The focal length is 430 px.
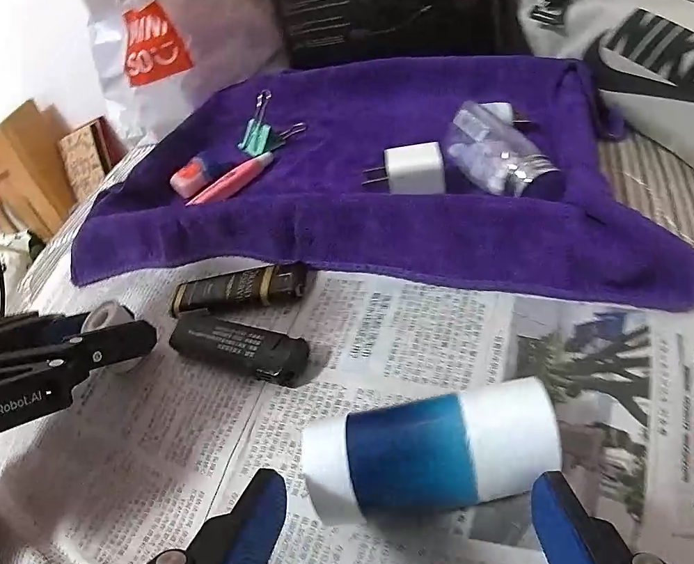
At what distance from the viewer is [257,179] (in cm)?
30.2

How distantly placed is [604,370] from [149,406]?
8.15 inches

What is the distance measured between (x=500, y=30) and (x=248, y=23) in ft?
0.780

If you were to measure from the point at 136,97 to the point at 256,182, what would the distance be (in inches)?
9.37

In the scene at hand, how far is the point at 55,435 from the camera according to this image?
19.7cm

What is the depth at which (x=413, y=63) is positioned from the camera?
32.5cm

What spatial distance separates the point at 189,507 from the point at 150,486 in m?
0.026

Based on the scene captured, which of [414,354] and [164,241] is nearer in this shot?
[414,354]

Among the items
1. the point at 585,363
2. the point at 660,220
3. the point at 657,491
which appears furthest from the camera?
the point at 660,220

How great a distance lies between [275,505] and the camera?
101 mm

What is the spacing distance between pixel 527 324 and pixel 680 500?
9.4cm

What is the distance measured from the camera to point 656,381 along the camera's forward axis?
0.427 ft

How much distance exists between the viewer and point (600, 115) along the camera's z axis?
25.5 centimetres

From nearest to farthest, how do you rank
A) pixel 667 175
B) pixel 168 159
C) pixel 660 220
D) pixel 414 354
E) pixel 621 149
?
pixel 414 354
pixel 660 220
pixel 667 175
pixel 621 149
pixel 168 159

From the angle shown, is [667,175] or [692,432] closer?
[692,432]

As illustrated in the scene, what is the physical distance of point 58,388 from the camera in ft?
0.469

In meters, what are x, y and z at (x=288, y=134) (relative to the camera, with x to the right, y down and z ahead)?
(-0.051, -0.125, 0.344)

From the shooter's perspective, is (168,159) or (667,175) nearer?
(667,175)

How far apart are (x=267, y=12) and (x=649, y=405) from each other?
1.497 feet

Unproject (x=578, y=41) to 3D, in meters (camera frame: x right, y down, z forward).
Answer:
(0.161, -0.193, 0.253)

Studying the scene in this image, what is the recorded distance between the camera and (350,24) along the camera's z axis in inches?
14.12

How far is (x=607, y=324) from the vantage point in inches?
6.00

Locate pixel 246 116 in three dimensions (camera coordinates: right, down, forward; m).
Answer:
(-0.099, -0.161, 0.384)
